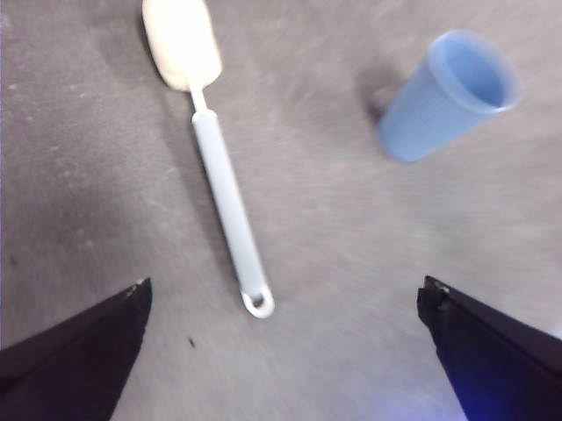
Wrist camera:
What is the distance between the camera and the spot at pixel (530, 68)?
22.7 inches

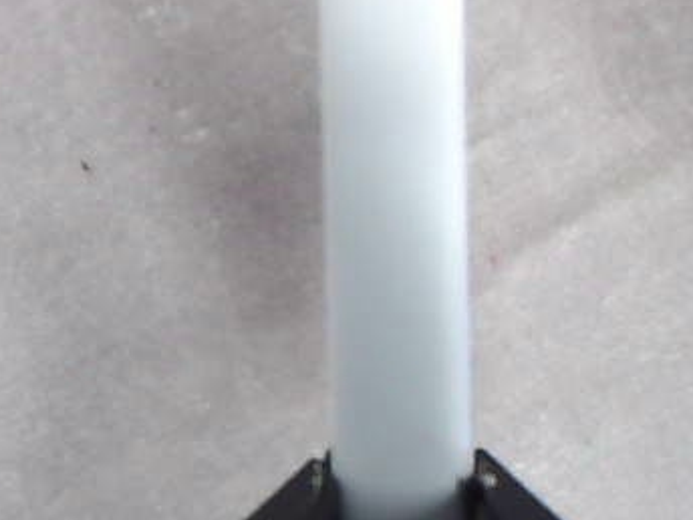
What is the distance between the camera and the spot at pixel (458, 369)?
4.5 inches

